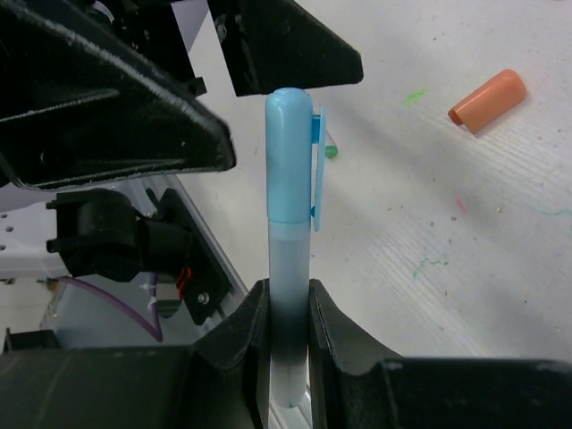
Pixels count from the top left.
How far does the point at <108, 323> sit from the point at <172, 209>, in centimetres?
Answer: 26.2 centimetres.
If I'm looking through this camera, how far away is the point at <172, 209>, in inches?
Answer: 19.1 inches.
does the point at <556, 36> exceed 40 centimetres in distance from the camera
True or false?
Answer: False.
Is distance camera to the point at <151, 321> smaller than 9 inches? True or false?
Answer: False.
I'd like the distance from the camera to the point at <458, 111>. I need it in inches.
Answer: 9.2 inches.
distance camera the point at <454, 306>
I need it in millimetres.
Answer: 237 millimetres.
